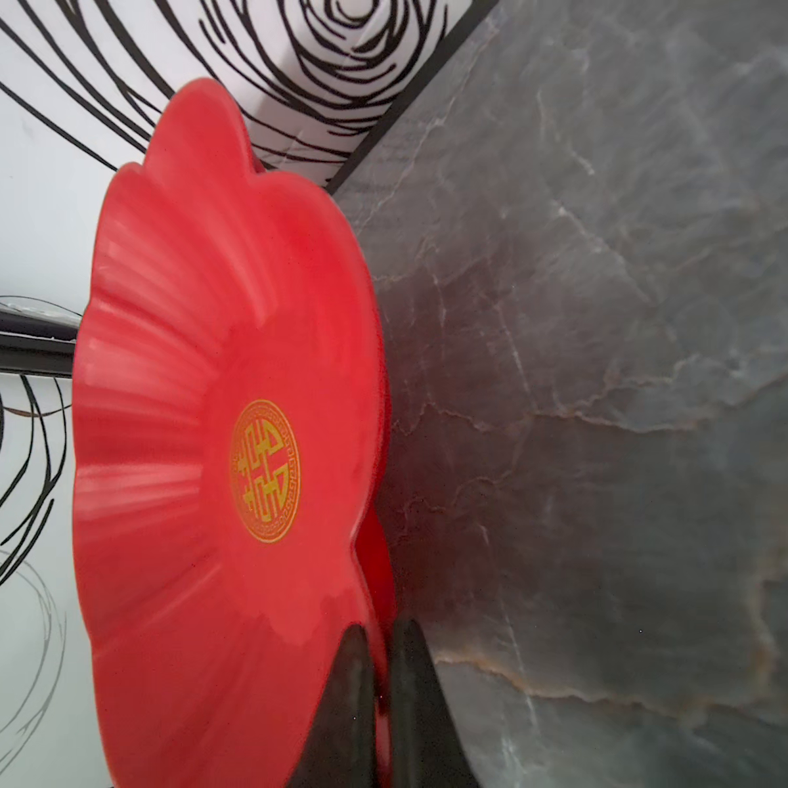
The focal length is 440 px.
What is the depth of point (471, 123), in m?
0.135
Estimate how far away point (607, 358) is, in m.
0.095
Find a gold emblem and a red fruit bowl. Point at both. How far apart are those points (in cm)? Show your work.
Gold emblem: pixel (263, 441), depth ≈ 18.9 cm
Red fruit bowl: pixel (232, 384), depth ≈ 20.0 cm
Difference in the image plane ≈ 2.8 cm
Depth difference = 20.0 − 18.9 = 1.1 cm
Total distance = √(difference in the image plane² + depth difference²) = √(2.8² + 1.1²) = 3.0 cm
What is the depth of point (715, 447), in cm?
7.8
